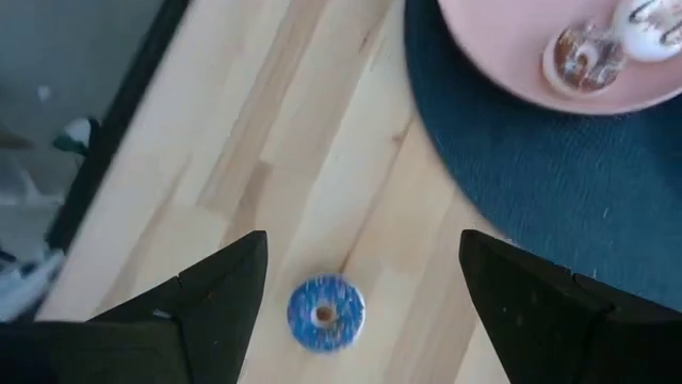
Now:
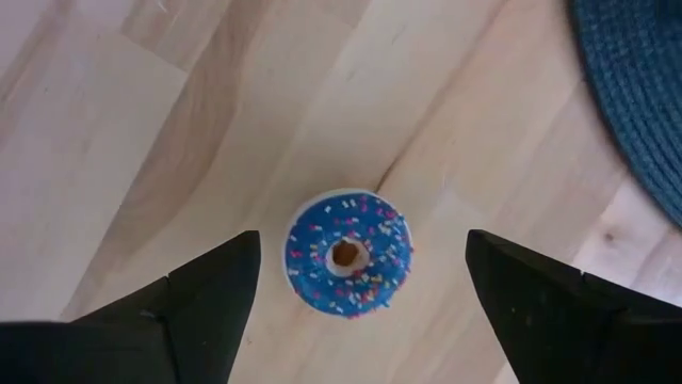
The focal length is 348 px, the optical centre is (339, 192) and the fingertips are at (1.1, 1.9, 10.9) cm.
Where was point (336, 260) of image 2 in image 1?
[317, 317]
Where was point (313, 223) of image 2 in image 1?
[304, 295]
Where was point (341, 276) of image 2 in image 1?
[321, 327]
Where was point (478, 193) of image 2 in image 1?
[406, 264]
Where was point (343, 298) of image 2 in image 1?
[322, 339]
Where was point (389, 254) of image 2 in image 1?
[348, 311]
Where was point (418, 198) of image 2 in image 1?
[367, 274]
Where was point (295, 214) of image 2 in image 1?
[292, 291]
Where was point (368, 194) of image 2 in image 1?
[332, 275]
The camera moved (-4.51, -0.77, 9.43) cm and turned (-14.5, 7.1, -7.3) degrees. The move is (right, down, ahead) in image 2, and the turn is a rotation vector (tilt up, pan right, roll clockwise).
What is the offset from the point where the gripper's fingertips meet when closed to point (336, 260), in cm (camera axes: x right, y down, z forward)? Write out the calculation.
Match in image 1: (317, 317)
Lens distortion: small
Corrected for the turn = (317, 317) rotated by (14.5, -7.1, 7.3) degrees = (266, 219)
Parallax in x = 266 - 336 = -70 px
Pixels from centre = 266 - 339 = -73 px
Depth = (focal length * move right - pixels from centre * move ahead) / parallax = (348 * (-4.51) - (-73) * 9.43) / (-70) = (-1569.48 - (-688.39)) / (-70) = -881.09 / (-70) = 12.6 cm
Right of the camera = (x - centre x) * depth / focal length = (336 - 339) * 12.6 / 348 = -0.1 cm
Down from the camera = (y - centre y) * depth / focal length = (260 - 192) * 12.6 / 348 = 2.5 cm
From the fingertips = (right, down, depth) - fingertips = (-0.1, 2.5, 12.6) - (1.1, 1.9, 10.9) = (-1.2, 0.6, 1.7) cm
Between the fingers? maybe
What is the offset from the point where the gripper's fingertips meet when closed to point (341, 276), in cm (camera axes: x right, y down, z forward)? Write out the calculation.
Match in image 1: (321, 327)
Lens distortion: small
Corrected for the turn = (321, 327) rotated by (14.5, -7.1, 7.3) degrees = (269, 229)
Parallax in x = 269 - 341 = -72 px
Pixels from centre = 269 - 339 = -70 px
Depth = (focal length * move right - pixels from centre * move ahead) / parallax = (348 * (-4.51) - (-70) * 9.43) / (-72) = (-1569.48 - (-660.1)) / (-72) = -909.38 / (-72) = 12.6 cm
Right of the camera = (x - centre x) * depth / focal length = (341 - 339) * 12.6 / 348 = 0.1 cm
Down from the camera = (y - centre y) * depth / focal length = (276 - 192) * 12.6 / 348 = 3.0 cm
From the fingertips = (right, down, depth) - fingertips = (0.1, 3.0, 12.6) - (1.1, 1.9, 10.9) = (-1.0, 1.1, 1.7) cm
Between the fingers? maybe
